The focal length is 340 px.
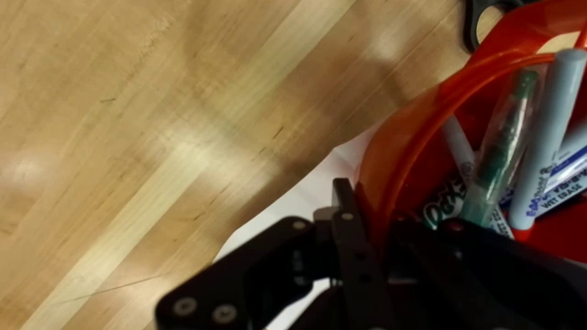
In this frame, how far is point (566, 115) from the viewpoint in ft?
0.410

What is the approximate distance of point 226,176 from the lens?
0.847ft

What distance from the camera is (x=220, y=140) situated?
0.250 metres

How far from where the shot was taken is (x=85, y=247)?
272 mm

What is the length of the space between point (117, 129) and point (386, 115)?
198mm

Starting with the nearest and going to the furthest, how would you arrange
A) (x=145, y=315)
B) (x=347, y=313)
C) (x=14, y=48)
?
1. (x=347, y=313)
2. (x=14, y=48)
3. (x=145, y=315)

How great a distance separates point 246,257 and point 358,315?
41mm

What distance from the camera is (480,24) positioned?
0.230 metres

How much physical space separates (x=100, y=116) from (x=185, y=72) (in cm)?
7.0

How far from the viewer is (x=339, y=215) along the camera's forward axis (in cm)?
12.9

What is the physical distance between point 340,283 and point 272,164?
0.566 feet

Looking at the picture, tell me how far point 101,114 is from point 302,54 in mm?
151

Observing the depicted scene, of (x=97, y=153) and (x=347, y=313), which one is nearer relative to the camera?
(x=347, y=313)

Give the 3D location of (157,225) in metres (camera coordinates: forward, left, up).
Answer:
(0.268, 0.108, -0.047)

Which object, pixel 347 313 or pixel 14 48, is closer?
pixel 347 313

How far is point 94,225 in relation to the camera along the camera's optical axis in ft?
0.876

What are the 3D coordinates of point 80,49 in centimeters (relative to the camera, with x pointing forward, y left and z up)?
(22.9, 14.5, 8.0)

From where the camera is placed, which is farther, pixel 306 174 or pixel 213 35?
pixel 306 174

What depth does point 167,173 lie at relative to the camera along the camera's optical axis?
0.256m

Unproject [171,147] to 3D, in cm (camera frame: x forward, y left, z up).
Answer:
(25.1, 9.2, 1.4)

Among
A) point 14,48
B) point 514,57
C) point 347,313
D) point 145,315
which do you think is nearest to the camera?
point 347,313

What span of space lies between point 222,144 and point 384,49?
136 mm

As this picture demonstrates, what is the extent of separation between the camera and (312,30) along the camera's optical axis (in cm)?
23.2
